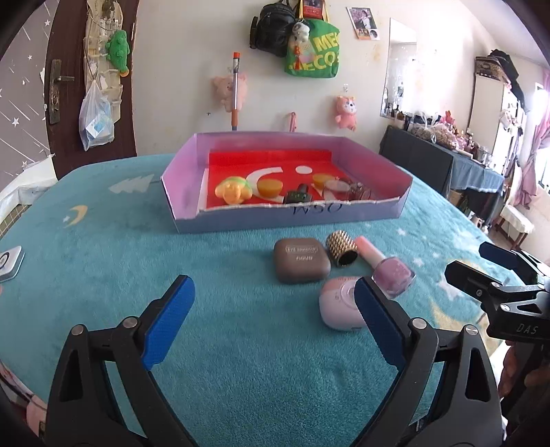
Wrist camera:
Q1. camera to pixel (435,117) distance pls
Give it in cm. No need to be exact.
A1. about 121cm

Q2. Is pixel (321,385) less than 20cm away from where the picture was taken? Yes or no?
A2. yes

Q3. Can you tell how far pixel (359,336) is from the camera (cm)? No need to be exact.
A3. about 14cm

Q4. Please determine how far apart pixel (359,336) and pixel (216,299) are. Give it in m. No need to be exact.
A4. about 0.12m

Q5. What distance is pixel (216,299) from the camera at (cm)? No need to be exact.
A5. about 16cm

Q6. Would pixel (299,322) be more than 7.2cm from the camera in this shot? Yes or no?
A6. yes

